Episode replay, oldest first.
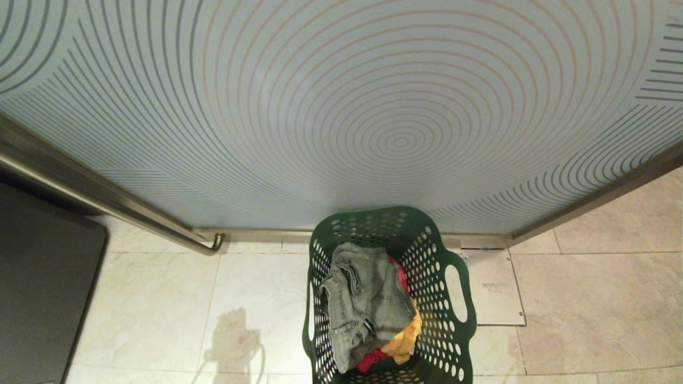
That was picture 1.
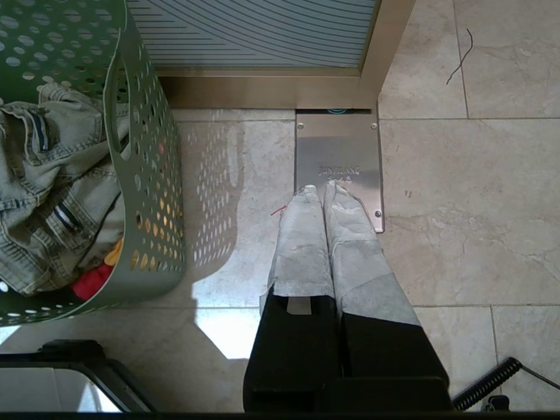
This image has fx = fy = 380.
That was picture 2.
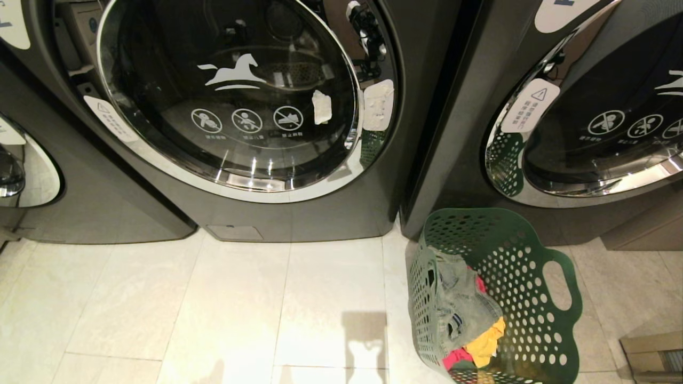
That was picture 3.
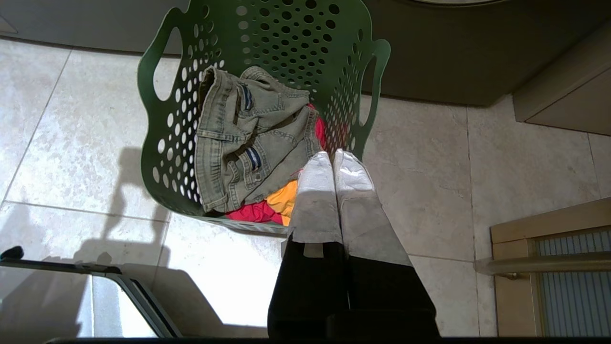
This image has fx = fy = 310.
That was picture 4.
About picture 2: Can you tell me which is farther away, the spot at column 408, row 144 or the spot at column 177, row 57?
spot at column 408, row 144
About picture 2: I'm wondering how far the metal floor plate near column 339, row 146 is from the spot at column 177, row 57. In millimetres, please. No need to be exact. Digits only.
306
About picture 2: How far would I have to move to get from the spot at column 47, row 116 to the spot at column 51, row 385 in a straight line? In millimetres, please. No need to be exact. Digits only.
369
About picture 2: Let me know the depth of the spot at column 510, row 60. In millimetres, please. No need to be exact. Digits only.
692
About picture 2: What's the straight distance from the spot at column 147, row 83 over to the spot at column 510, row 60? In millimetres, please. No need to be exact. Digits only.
650
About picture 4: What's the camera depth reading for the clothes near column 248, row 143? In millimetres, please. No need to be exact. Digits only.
574
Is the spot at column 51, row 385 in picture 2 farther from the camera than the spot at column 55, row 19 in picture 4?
no
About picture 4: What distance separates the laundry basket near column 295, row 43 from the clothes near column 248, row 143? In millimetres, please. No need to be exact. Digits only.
216
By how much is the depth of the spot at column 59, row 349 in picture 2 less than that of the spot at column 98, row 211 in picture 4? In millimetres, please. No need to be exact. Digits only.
106
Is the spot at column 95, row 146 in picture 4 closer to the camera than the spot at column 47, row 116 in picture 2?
no
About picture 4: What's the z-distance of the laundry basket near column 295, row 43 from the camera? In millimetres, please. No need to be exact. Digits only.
597
